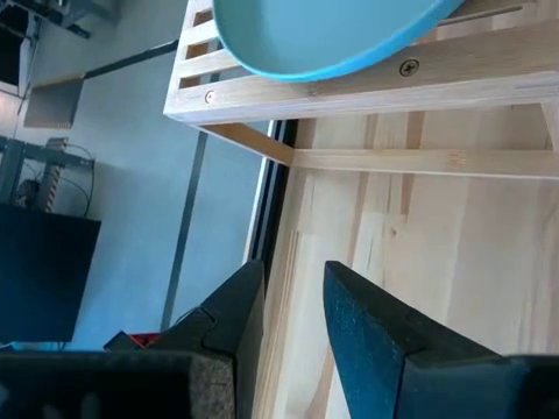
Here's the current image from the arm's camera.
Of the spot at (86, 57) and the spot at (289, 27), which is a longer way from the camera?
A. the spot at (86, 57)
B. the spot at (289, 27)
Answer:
A
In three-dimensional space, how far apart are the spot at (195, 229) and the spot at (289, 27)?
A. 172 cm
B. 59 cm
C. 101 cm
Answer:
A
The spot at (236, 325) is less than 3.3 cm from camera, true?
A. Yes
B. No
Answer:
B
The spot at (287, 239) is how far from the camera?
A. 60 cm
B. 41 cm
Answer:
B
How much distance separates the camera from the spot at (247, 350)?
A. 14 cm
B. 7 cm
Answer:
B
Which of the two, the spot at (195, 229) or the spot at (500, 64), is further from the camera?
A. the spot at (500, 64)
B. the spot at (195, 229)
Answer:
B
